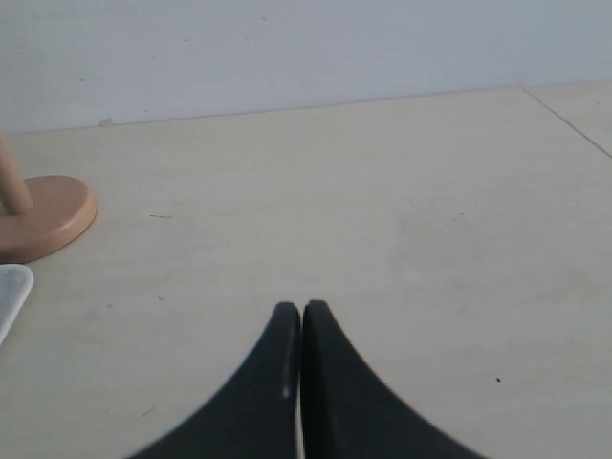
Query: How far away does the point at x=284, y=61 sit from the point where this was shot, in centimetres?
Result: 62.2
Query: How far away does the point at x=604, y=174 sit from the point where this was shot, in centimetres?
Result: 47.5
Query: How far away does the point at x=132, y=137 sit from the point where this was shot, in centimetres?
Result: 62.7
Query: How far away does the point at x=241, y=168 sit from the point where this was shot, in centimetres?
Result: 53.8
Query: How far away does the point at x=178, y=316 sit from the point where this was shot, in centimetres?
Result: 35.9
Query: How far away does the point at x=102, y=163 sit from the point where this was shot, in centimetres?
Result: 57.2
